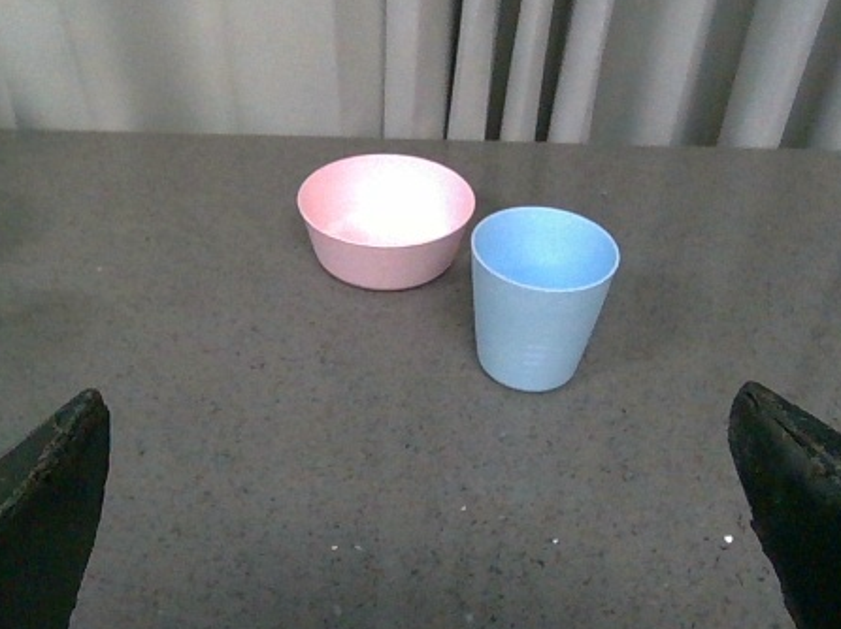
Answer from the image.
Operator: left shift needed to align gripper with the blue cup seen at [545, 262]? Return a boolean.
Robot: False
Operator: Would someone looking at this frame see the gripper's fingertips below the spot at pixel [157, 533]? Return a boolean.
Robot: False.
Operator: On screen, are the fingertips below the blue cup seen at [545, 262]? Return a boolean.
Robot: True.
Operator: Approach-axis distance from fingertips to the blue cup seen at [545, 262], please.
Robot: 29.4 centimeters.
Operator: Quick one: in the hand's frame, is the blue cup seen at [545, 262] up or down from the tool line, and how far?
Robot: Down: 16.0 centimeters.
